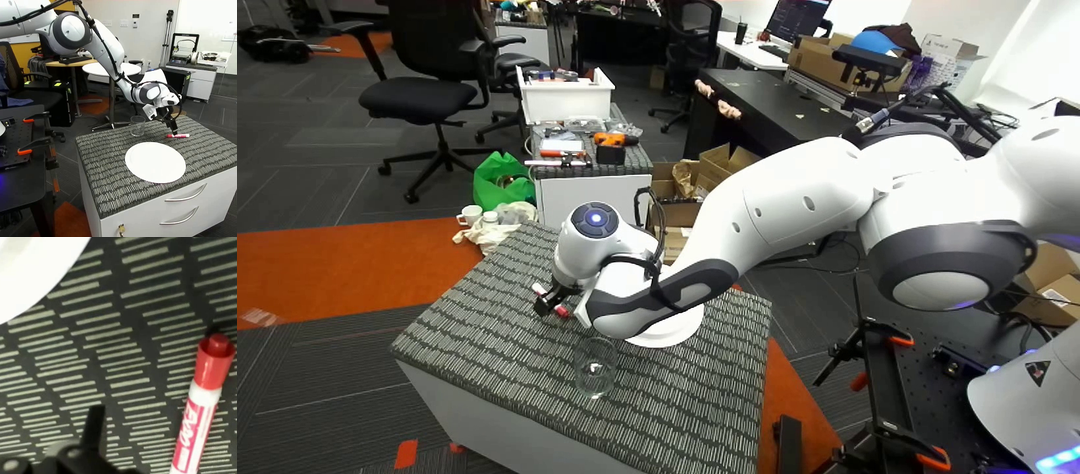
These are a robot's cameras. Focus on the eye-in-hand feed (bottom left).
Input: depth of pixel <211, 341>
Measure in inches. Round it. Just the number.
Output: 7
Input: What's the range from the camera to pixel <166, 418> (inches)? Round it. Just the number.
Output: 9
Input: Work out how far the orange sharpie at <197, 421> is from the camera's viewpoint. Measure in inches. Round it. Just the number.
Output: 8
